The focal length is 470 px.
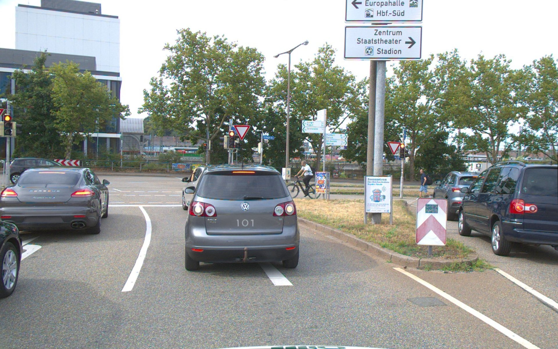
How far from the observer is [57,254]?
320 inches

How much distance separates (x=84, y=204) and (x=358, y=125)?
43350 mm

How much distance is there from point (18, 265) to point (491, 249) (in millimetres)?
8238

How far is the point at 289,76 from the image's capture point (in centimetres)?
4692

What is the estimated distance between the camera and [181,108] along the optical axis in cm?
4550

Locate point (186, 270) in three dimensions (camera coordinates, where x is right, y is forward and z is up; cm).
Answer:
(-143, 692, -140)

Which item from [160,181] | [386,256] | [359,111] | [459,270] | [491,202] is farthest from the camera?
[359,111]

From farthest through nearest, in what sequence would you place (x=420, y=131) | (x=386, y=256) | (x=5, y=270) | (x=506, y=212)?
1. (x=420, y=131)
2. (x=506, y=212)
3. (x=386, y=256)
4. (x=5, y=270)

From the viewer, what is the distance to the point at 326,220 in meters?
11.9

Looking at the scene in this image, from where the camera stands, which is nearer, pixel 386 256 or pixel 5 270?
pixel 5 270

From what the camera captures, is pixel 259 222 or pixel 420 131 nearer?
pixel 259 222

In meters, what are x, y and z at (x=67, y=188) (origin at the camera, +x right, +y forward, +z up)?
(-4.33, 9.41, -0.33)

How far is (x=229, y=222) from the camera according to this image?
20.9ft

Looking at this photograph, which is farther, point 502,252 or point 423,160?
point 423,160

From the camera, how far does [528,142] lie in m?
62.1

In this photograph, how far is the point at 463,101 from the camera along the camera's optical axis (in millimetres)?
49851

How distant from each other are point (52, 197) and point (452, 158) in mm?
55551

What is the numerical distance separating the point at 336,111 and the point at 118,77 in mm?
30689

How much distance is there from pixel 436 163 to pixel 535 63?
65.4 ft

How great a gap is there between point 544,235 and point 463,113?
4517cm

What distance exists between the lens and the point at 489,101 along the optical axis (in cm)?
5732

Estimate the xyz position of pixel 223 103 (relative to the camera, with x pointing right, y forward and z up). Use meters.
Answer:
(-5.48, 42.57, 5.87)

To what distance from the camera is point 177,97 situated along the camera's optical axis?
4553 centimetres
